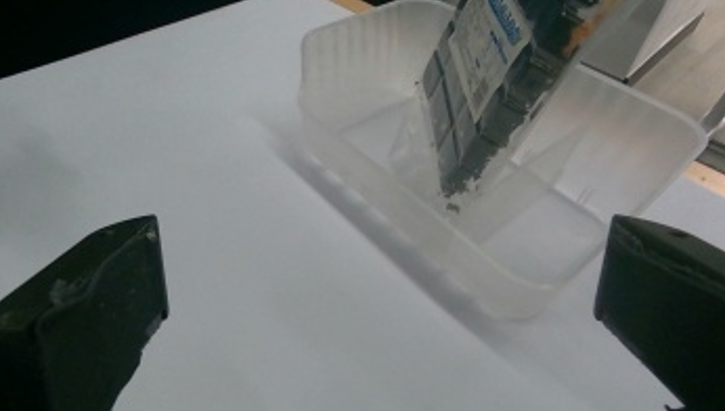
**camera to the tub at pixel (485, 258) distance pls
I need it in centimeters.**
24.7 cm

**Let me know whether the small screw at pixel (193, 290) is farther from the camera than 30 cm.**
Small screw not found

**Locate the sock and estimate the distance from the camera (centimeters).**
Not in frame

